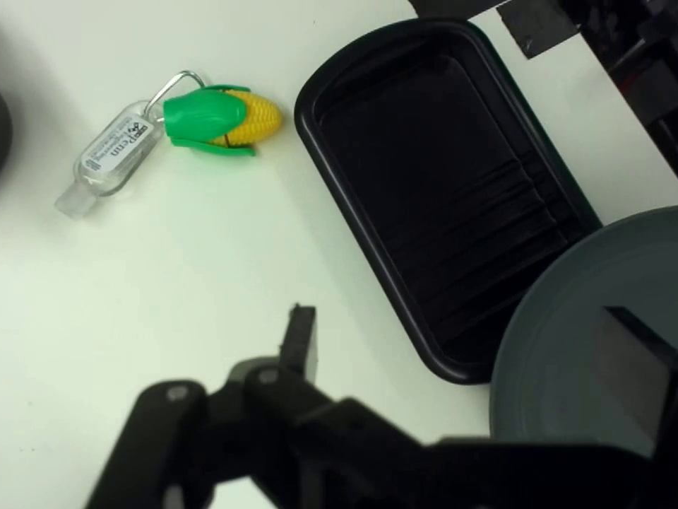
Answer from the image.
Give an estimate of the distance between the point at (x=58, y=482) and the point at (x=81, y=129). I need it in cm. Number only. 24.3
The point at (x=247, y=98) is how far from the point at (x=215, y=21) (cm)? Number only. 8.9
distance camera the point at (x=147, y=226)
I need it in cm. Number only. 37.0
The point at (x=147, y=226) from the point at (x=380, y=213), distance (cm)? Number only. 16.5
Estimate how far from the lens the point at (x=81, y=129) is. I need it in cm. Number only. 37.9
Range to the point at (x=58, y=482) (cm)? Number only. 34.7
